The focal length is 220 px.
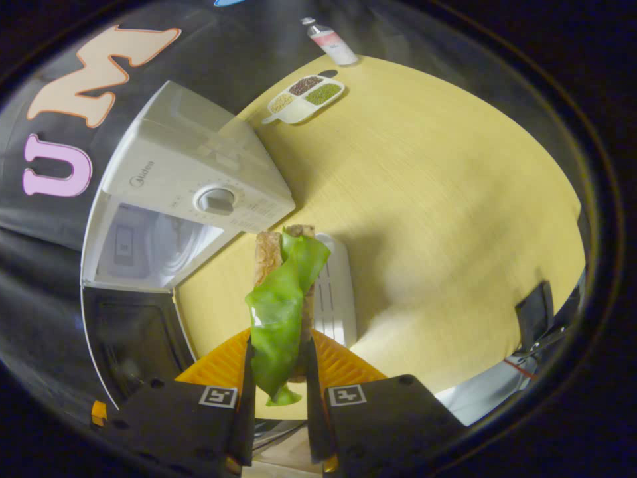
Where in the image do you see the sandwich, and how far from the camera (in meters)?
(283,299), 0.101 meters

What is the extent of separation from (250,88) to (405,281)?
1.940 ft

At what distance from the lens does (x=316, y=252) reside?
11.7 centimetres

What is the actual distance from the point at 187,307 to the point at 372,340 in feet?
1.350

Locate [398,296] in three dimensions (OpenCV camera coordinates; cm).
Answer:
(9.7, 7.4, 23.0)

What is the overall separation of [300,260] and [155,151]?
150 millimetres

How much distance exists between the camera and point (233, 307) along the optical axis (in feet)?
1.107

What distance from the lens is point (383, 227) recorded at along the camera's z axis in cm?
25.4

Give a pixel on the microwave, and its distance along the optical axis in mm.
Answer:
(183, 192), 174 mm

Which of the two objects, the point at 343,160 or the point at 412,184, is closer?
the point at 412,184

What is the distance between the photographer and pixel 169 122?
12.5cm

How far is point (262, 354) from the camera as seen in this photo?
0.092 meters

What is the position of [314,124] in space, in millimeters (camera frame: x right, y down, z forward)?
(4, -229, 326)

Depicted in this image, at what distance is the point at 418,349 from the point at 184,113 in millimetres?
409

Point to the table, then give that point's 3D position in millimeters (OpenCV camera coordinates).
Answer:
(449, 198), at (164, -55, 220)

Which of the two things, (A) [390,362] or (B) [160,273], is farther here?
(B) [160,273]

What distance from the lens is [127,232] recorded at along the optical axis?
39.0 centimetres

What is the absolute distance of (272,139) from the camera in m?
0.366

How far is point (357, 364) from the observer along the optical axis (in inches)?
3.54

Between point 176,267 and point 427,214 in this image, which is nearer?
point 427,214
